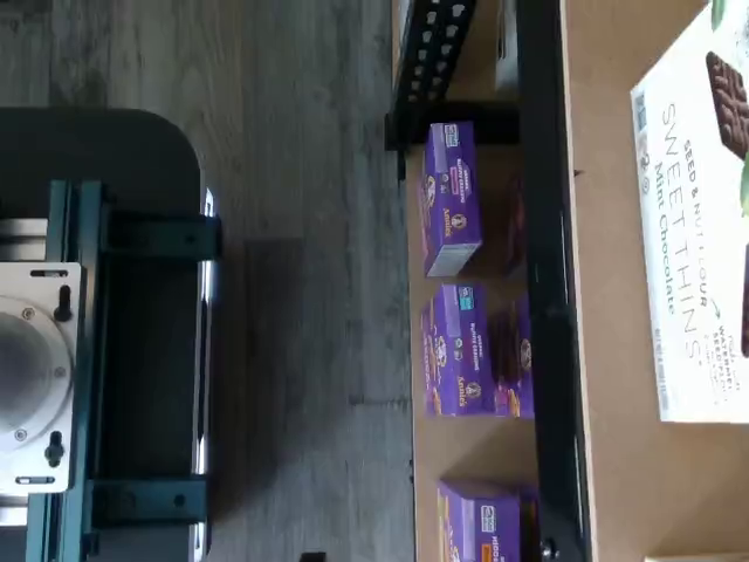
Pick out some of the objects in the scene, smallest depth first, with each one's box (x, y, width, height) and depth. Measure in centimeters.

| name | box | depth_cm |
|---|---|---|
| white chocolate box | [631, 0, 118, 423] | 25.4 |
| purple snack box | [438, 482, 84, 80] | 71.2 |
| purple snack box | [421, 285, 75, 131] | 74.1 |
| purple snack box | [419, 122, 63, 154] | 76.8 |
| purple snack box | [495, 294, 39, 124] | 82.4 |

